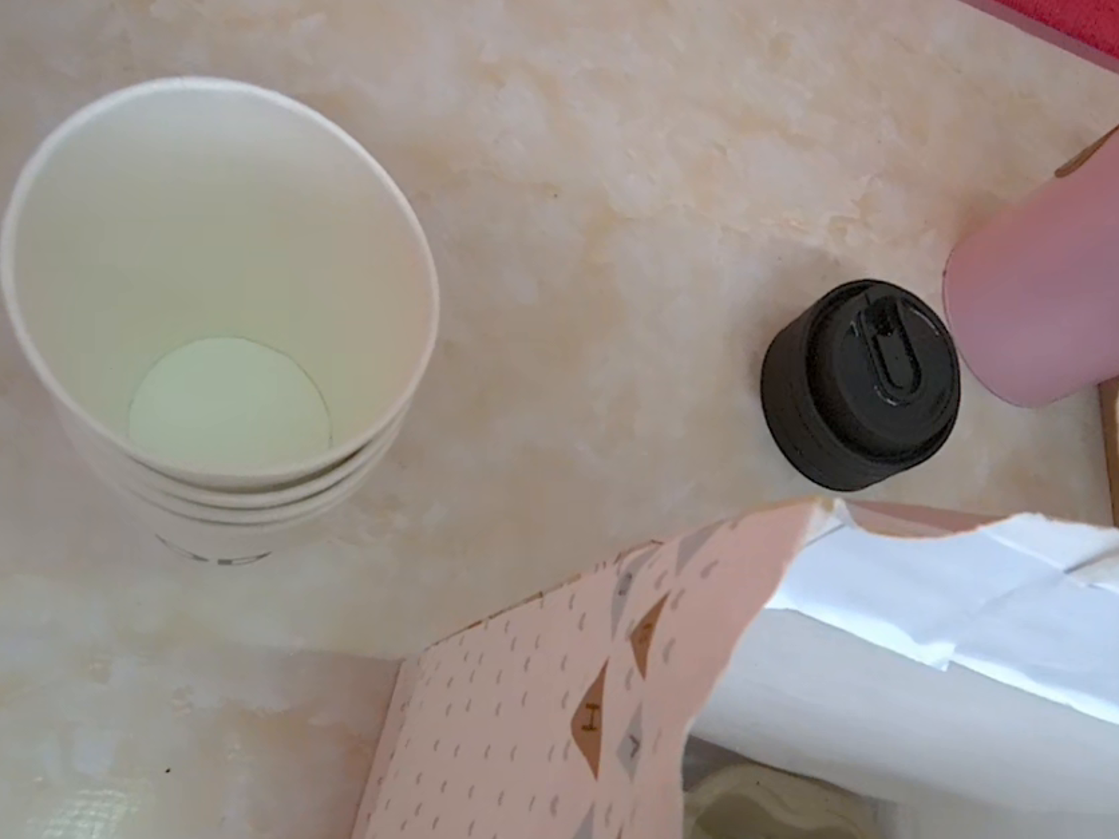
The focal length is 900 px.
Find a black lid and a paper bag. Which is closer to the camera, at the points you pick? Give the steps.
Black lid: at (859, 380), depth ≈ 39.8 cm
Paper bag: at (940, 665), depth ≈ 16.1 cm
Comparison: 16.1 < 39.8
Closer: paper bag
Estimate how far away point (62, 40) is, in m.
0.35
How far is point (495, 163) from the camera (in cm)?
41.3
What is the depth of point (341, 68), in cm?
39.1
